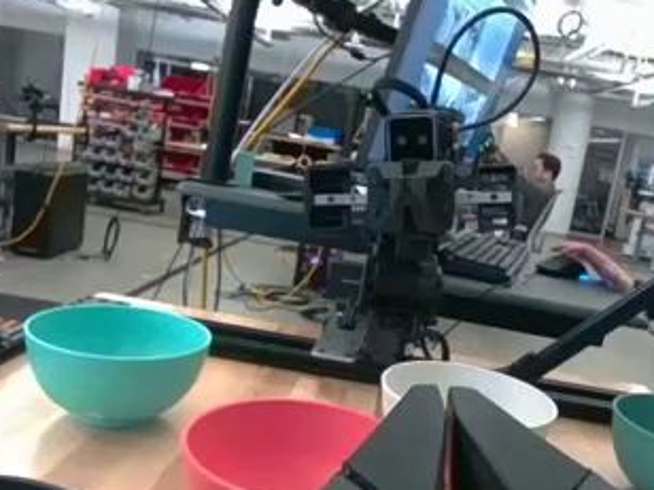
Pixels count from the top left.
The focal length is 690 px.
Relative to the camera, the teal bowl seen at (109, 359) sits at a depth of 16.8 inches.
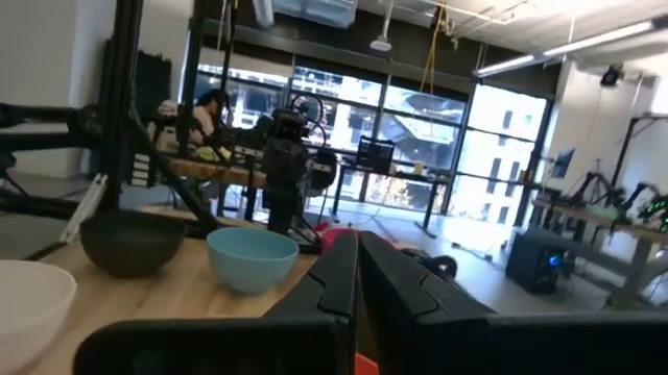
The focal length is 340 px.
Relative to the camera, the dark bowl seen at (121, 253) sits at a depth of 18.7 inches.
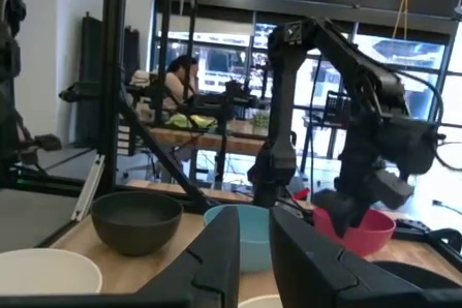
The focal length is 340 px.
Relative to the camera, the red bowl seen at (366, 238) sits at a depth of 22.3 inches.
